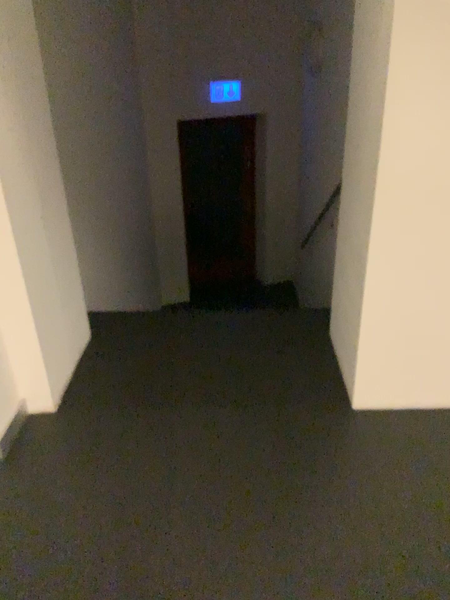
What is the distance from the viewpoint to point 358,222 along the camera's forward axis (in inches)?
77.4

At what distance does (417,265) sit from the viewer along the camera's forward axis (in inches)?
69.9

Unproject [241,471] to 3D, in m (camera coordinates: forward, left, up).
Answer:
(1.79, -0.06, -0.63)

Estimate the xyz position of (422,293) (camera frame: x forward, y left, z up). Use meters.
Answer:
(1.82, -0.71, 0.00)

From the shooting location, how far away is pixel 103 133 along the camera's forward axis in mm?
3697

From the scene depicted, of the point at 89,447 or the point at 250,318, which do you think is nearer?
the point at 89,447

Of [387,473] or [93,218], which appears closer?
[387,473]

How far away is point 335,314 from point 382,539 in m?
1.06

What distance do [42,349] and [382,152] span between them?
1.44 meters

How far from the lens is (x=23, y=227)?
1.82 metres

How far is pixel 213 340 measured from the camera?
8.46 feet

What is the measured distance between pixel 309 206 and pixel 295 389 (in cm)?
306

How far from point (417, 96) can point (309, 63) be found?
3313 millimetres

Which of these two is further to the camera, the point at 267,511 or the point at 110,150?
the point at 110,150

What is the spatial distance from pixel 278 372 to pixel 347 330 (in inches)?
14.3

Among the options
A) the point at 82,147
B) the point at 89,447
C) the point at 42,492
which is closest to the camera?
the point at 42,492

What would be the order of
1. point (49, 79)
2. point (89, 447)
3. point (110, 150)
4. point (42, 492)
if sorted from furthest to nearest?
point (110, 150) → point (49, 79) → point (89, 447) → point (42, 492)

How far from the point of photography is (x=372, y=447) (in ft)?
6.15

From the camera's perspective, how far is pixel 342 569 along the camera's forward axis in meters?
1.44

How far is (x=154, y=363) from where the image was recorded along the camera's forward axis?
7.88 ft

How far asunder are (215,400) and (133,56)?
12.4ft

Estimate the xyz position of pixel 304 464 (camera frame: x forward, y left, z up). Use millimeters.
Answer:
(1808, -288, -609)

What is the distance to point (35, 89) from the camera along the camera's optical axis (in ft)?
6.37
